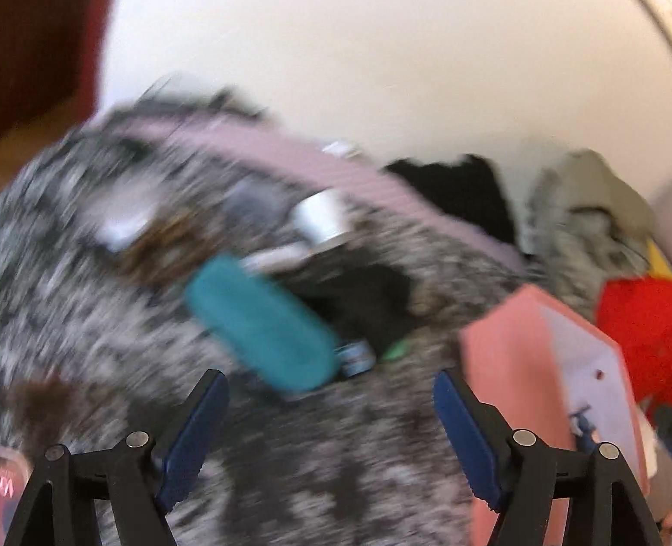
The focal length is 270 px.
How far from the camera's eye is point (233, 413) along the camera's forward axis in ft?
0.747

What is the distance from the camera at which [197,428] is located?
7.3cm

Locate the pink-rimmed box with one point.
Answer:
[503, 359]

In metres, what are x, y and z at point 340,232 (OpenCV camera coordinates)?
(0.005, -0.047, 0.324)

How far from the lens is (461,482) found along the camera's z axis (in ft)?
0.856

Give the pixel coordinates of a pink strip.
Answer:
(290, 152)

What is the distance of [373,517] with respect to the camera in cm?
20.5

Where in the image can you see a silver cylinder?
[321, 219]

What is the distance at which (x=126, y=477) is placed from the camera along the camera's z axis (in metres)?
0.041

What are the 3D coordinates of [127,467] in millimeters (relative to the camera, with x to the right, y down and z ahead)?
(-55, 51, 44)

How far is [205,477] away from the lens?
177 millimetres

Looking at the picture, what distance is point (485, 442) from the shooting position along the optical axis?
58 mm

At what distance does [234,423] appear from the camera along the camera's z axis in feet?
0.729

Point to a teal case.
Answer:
(260, 325)

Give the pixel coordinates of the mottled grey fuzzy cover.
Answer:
(96,320)
